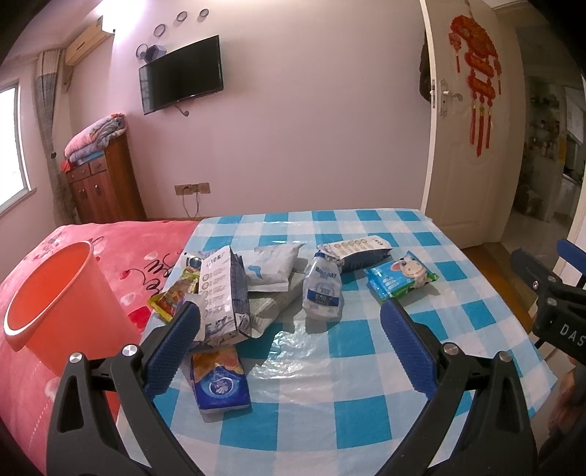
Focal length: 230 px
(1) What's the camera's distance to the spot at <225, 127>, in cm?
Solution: 137.5cm
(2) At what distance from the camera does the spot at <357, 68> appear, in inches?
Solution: 41.0in
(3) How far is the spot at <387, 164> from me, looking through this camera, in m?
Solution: 1.367m
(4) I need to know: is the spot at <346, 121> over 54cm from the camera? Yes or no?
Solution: yes
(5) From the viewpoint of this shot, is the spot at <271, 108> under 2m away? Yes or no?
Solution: yes
